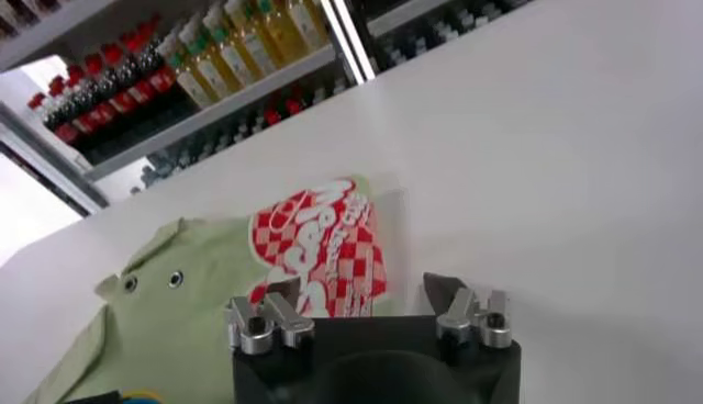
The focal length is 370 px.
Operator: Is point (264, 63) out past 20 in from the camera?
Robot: Yes
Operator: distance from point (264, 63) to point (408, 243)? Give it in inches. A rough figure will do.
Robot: 35 in or so.
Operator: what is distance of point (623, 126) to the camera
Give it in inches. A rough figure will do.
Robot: About 10 in.
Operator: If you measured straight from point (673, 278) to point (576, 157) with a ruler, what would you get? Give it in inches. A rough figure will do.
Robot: Roughly 4 in.
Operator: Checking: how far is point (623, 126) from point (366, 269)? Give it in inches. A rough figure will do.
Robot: That's roughly 8 in.
